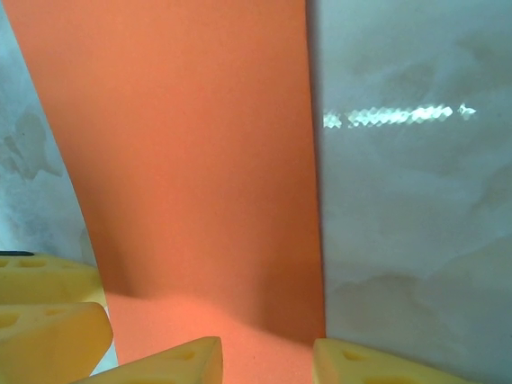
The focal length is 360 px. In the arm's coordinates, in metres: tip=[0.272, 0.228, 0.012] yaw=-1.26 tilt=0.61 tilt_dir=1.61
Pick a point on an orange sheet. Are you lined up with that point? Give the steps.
Orange sheet: pixel (175, 101)
Going straight down, the gripper lands at: (284, 340)
Offset right in the image ≈ -0.034 m
Offset up in the image ≈ 0.064 m
Image right, in the arm's axes = (cos(yaw), sin(yaw)) = (cos(-1.26), sin(-1.26)) = (0.306, -0.952)
Image up, in the arm's axes = (-sin(yaw), cos(yaw)) = (0.952, 0.306)
Move = offset right · image right + offset up · image up = -0.034 · (0.306, -0.952) + 0.064 · (0.952, 0.306) = (0.051, 0.052) m
Target = tip + move = (0.272, 0.228) + (0.051, 0.052) = (0.323, 0.280) m
Length of the move = √(0.051² + 0.052²) = 0.073 m
Lined up (within 0.02 m)? 0.073 ≥ 0.02, so no
